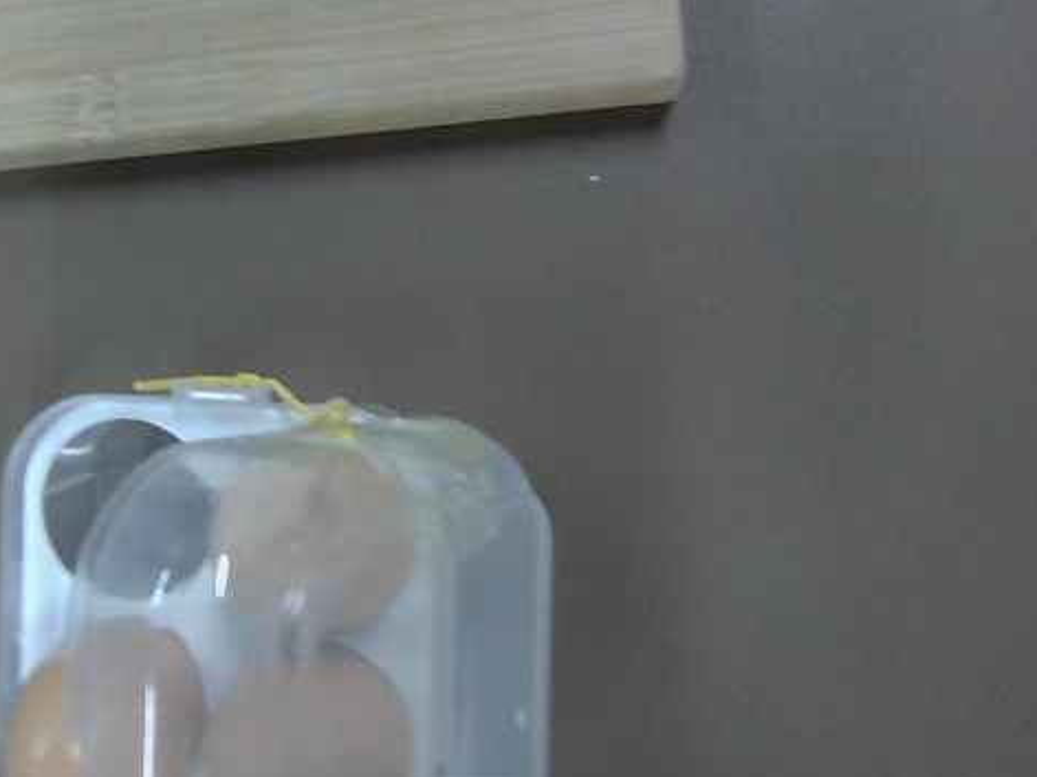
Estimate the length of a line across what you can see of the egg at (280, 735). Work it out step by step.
Physical size ≈ 4.1 cm
Endpoints: (210, 735), (410, 735)
Size in pixels = 410 - 210 = 200 px
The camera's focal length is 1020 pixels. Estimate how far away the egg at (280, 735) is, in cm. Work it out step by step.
Depth = focal length * physical size / size in pixels = 1020 * 4.1 / 200 = 20.9 cm
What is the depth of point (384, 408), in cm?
25.8
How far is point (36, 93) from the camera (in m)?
0.262
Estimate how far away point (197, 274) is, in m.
0.269
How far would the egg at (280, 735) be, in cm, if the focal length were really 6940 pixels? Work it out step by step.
Depth = focal length * physical size / size in pixels = 6940 * 4.1 / 200 = 142.3 cm
